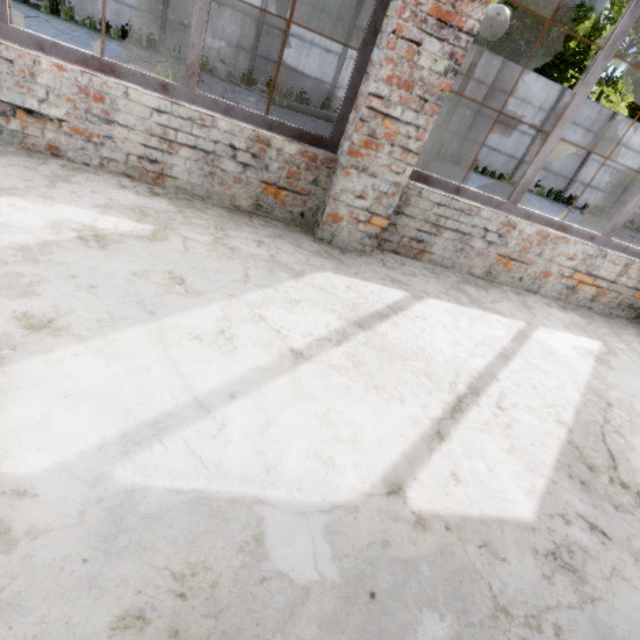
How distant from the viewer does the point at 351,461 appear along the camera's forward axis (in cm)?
211

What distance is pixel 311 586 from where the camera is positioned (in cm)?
154

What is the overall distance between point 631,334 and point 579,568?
4050mm

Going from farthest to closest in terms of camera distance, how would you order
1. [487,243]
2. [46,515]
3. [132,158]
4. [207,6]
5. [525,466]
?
[487,243] > [132,158] > [207,6] > [525,466] > [46,515]

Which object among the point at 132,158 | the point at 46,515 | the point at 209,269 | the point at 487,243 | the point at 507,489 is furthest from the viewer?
the point at 487,243

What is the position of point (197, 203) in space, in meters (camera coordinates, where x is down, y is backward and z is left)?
(-1.01, -3.92, 1.08)

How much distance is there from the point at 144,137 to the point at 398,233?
242cm

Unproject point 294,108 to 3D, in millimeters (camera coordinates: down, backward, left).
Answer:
(-6909, -15108, 871)

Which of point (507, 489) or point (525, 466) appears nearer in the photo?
point (507, 489)

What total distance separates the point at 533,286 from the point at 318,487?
413 centimetres

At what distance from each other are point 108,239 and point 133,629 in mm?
2418

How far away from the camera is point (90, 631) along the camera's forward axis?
121 centimetres

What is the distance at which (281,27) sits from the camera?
15.9 metres

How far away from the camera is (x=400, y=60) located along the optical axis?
11.2 feet

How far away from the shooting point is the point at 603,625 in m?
1.84

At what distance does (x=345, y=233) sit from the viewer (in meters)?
4.16

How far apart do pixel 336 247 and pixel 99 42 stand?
13.5 meters

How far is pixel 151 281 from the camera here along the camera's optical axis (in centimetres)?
274

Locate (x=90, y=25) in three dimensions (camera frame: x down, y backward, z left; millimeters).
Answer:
(-9235, -14606, 7292)

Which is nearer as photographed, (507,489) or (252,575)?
(252,575)

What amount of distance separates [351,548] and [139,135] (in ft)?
11.4

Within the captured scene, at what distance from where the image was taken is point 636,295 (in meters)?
5.34
